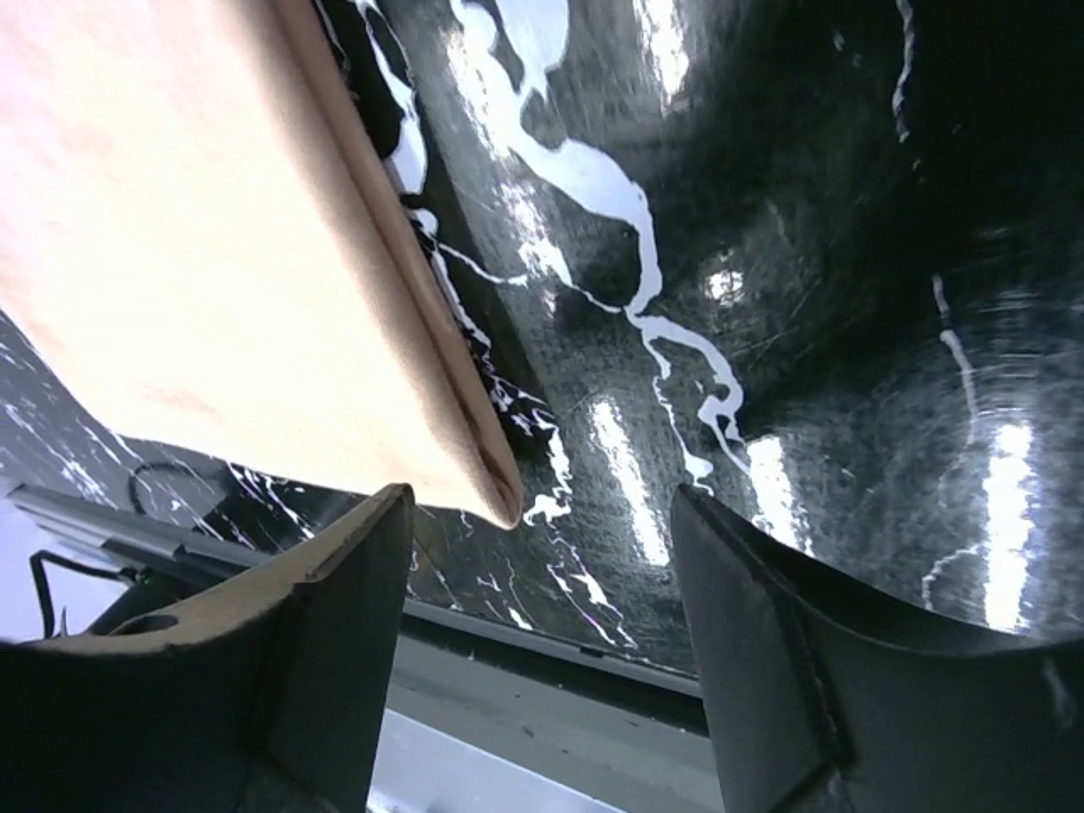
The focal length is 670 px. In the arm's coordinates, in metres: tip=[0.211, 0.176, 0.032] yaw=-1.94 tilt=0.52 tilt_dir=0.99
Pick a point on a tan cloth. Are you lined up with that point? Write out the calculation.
Tan cloth: at (215, 271)
Going straight down, the gripper lands at: (591, 429)
Gap right in the image ≈ -0.104 m
Gap up in the image ≈ 0.023 m
Image right, in the arm's axes = (cos(yaw), sin(yaw)) = (cos(-1.94), sin(-1.94)) = (-0.361, -0.933)
Image up, in the arm's axes = (-sin(yaw), cos(yaw)) = (0.933, -0.361)
Move = gap right * image right + gap up * image up = -0.104 * (-0.361, -0.933) + 0.023 * (0.933, -0.361) = (0.059, 0.089) m
Goal = tip + move = (0.211, 0.176) + (0.059, 0.089) = (0.270, 0.265) m
Distance to move = sqrt(0.059^2 + 0.089^2) = 0.107 m
Lined up (within 0.02 m)? 0.107 >= 0.02, so no
